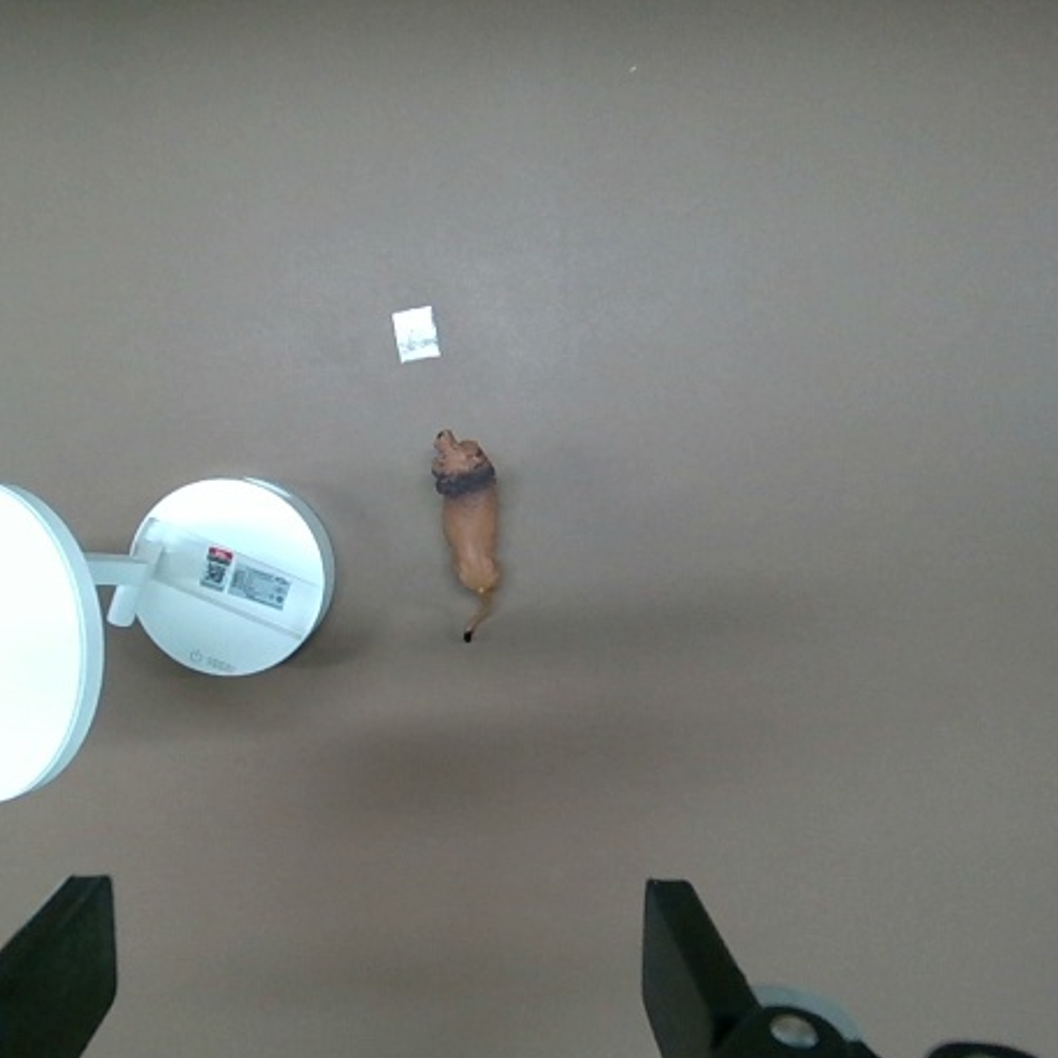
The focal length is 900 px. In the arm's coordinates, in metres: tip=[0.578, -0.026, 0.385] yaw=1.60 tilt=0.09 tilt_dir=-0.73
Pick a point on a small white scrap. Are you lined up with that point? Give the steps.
Small white scrap: pixel (414, 323)
Spot straight below the gripper: (458, 574)
Gap right in the image: about -0.026 m
Gap up in the image: about 0.145 m
Image right, in the arm's axes = (cos(yaw), sin(yaw)) = (cos(1.60), sin(1.60)) = (-0.029, 1.000)
Image up, in the arm's axes = (-sin(yaw), cos(yaw)) = (-1.000, -0.029)
Move = gap right * image right + gap up * image up = -0.026 * (-0.029, 1.000) + 0.145 * (-1.000, -0.029) = (-0.144, -0.030) m
Goal = tip + move = (0.578, -0.026) + (-0.144, -0.030) = (0.434, -0.056) m
Distance to move = sqrt((-0.144)^2 + (-0.030)^2) = 0.147 m
Lined up (within 0.02 m)? 0.147 >= 0.02, so no
